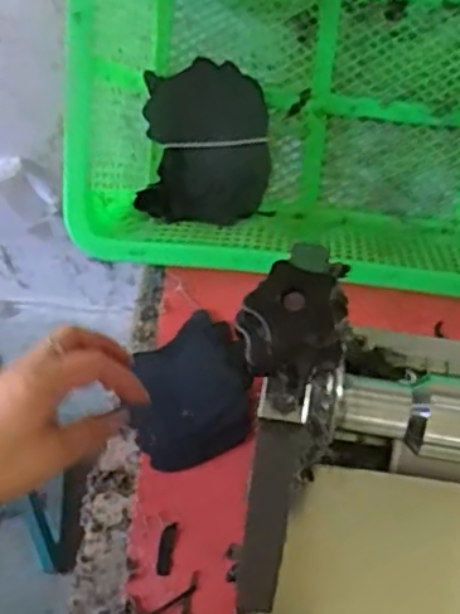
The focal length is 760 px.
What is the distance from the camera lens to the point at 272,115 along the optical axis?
712 mm

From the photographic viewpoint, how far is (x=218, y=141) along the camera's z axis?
676 mm

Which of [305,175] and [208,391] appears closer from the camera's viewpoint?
[208,391]

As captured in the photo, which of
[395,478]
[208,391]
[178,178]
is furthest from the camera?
[178,178]

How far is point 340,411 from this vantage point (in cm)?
38.2

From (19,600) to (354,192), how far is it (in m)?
0.91

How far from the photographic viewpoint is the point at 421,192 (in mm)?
710

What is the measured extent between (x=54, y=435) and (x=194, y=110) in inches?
13.73

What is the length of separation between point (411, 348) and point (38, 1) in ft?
1.72

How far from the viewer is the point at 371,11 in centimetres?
68.3

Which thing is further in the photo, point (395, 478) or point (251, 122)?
point (251, 122)

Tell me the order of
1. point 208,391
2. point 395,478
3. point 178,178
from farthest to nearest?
point 178,178
point 208,391
point 395,478

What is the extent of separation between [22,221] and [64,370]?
777 mm

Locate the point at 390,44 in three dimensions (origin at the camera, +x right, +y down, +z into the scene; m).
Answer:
(0.142, -0.228, 0.691)

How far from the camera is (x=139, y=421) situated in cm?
61.0

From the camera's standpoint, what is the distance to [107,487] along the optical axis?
594 millimetres

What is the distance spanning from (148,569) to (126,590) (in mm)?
22

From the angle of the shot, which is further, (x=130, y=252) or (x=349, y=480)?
(x=130, y=252)

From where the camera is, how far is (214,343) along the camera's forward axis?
623mm

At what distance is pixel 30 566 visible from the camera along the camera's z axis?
4.089ft

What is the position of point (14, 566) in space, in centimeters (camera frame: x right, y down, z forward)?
(-36.4, 43.9, 125.4)

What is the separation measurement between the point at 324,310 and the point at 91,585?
1.222 ft

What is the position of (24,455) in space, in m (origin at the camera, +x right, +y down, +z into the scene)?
(-0.115, 0.084, 0.423)
